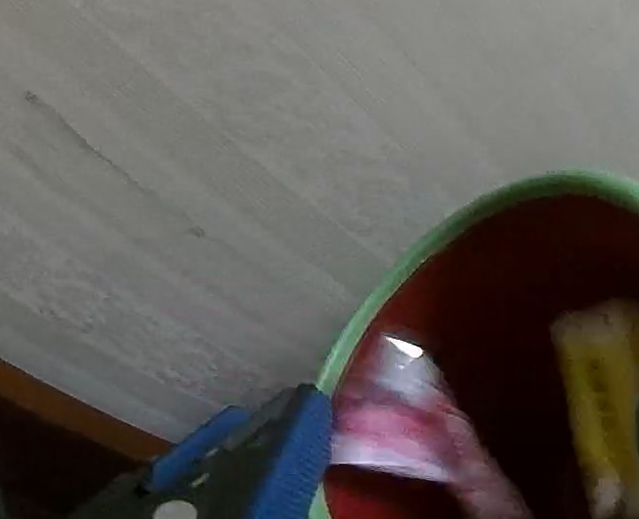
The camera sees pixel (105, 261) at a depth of 507 millimeters.
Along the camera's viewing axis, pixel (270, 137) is 448 millimeters out.
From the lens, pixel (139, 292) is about 532 millimeters away.
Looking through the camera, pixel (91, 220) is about 478 millimeters away.
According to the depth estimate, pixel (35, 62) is 386 millimeters from the camera.
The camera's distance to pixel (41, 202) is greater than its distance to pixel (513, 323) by 67 millimeters.
